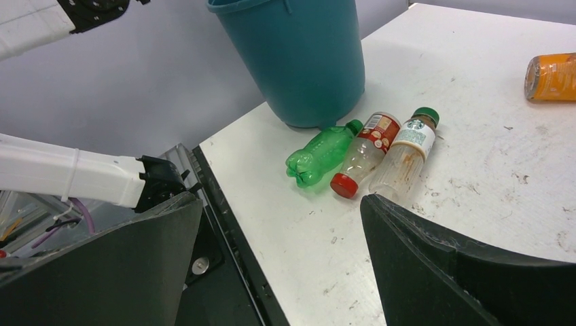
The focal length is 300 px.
the green bottle grasp width: 61 millimeters
